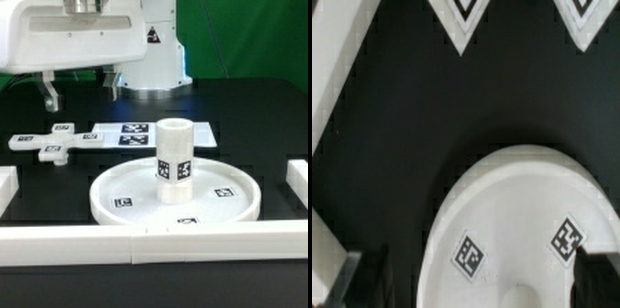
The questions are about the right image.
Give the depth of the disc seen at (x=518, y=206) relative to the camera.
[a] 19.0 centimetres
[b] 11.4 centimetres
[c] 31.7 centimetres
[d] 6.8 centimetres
a
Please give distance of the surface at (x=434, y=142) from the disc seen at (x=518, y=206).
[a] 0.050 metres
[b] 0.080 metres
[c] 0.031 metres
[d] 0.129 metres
b
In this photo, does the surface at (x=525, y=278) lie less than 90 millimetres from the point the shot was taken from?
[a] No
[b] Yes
a
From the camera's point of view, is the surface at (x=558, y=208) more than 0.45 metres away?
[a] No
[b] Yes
a
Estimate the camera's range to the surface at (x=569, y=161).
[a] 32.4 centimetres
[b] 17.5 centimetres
b
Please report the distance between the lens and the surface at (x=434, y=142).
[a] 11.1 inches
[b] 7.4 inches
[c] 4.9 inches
b
